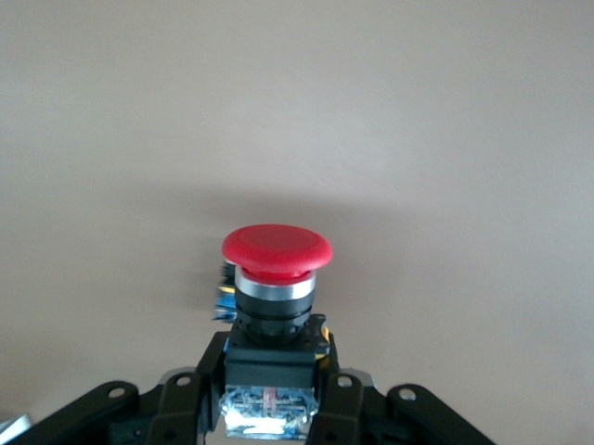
I need the actual distance from the point at (22, 20) to the point at (250, 36), not the on-screen one.
a) 21.9 centimeters
b) 5.3 centimeters
c) 2.6 centimeters
d) 10.8 centimeters
Answer: a
What's the range from the camera to the point at (310, 83)?
a) 16.4 centimeters
b) 34.2 centimeters
Answer: b
Depth to the point at (250, 36), please.
a) 8.1 centimeters
b) 33.7 centimeters
c) 69.0 centimeters
d) 16.5 centimeters
Answer: b
How far is the point at (407, 410) from me, looking through this camera?
a) 10.1 centimeters
b) 22.1 centimeters
c) 15.0 centimeters
Answer: a
What's the camera's distance to the point at (361, 129)?
a) 34.7 centimeters
b) 24.1 centimeters
Answer: a
From this vantage point, how far off is the point at (22, 20)?
a) 120.5 centimeters
b) 64.1 centimeters
c) 34.2 centimeters
d) 18.2 centimeters
Answer: c
Estimate depth: the point at (213, 226).
a) 36.7 centimeters
b) 68.9 centimeters
c) 129.2 centimeters
d) 242.5 centimeters
Answer: a
Report the depth value at the point at (197, 210).
a) 80.1 centimeters
b) 36.5 centimeters
Answer: b
